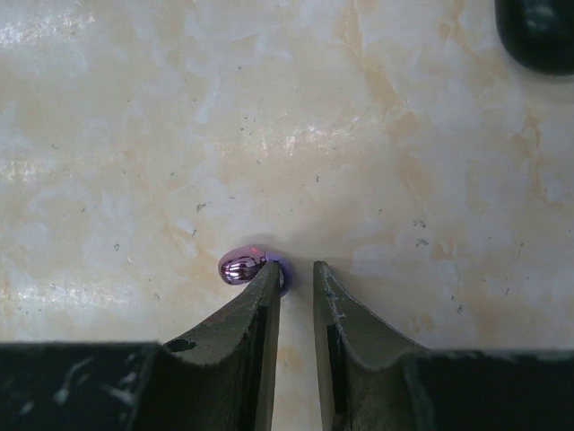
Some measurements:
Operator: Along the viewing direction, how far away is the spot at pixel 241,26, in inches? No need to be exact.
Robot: 6 in
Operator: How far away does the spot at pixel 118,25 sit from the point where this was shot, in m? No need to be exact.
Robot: 0.16 m
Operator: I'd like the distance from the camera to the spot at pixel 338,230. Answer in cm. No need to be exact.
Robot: 15 cm
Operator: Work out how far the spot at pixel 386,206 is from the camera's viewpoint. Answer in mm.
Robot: 141 mm
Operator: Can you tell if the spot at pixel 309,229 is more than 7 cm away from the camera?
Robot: yes
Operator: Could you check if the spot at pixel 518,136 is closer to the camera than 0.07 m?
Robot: no
